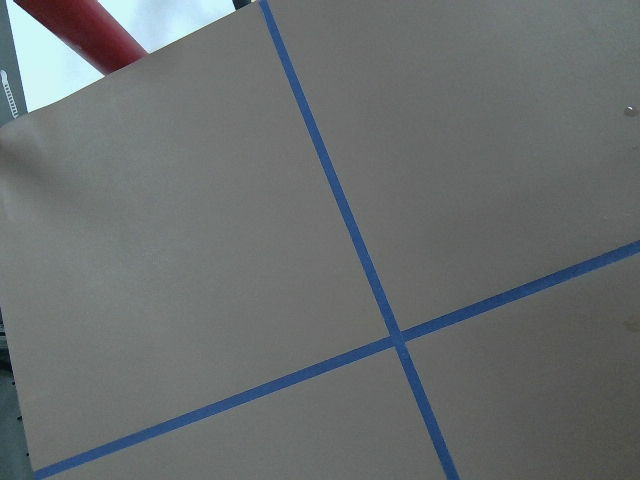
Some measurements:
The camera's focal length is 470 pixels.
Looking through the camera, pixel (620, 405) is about 37.7 cm away.
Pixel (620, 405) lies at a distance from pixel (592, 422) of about 2.6 cm.
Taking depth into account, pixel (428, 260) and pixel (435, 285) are 2.4 cm apart.
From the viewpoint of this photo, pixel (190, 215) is 49.2 cm away.
